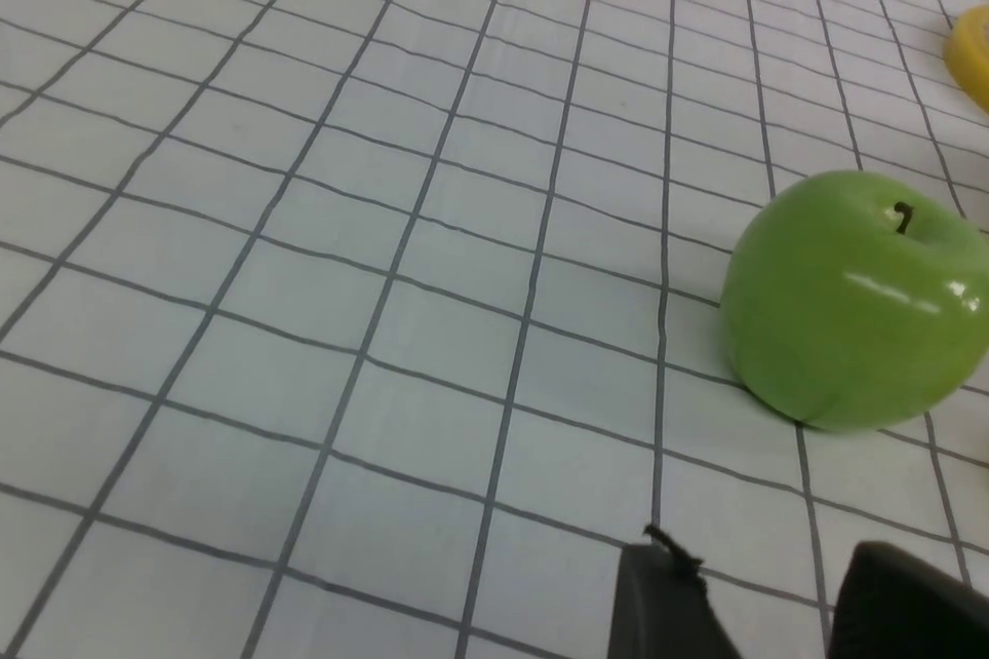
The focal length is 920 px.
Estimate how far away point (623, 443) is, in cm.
28.5
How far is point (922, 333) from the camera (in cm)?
26.4
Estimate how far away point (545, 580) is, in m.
0.24
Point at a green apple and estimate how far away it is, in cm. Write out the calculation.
Location: (860, 298)
Edge pixels: (793, 419), (920, 194)
Apparent span = √((920 − 793)² + (419 − 194)²) = 258 px
Actual span ≈ 7.8 cm
Depth = focal length × actual span ÷ apparent span = 920 × 7.8 ÷ 258 = 27.8 cm
